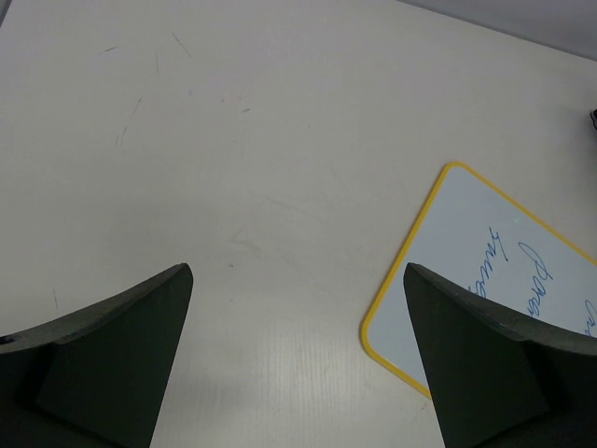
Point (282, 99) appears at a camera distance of 42.9 centimetres.
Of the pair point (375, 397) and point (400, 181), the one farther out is point (400, 181).
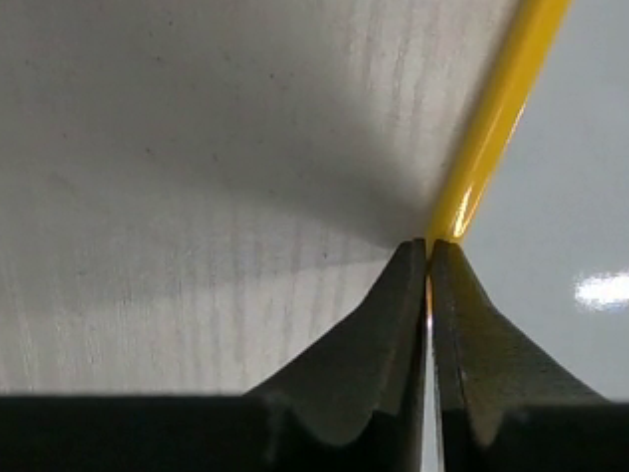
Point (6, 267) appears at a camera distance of 14.0 centimetres.
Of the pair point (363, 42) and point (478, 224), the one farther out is point (478, 224).
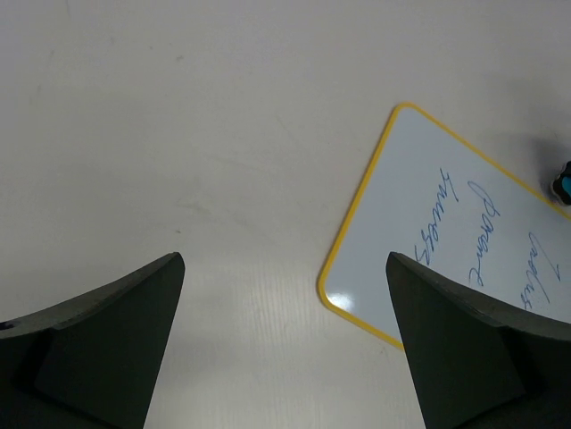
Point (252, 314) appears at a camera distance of 32.1 centimetres.
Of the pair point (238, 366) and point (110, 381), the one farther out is point (238, 366).
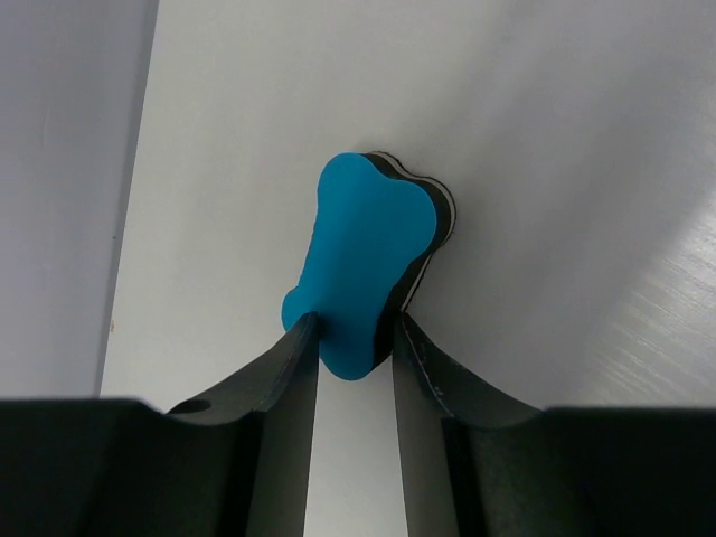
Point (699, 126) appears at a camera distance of 10.1 centimetres.
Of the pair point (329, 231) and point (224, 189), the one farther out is point (224, 189).
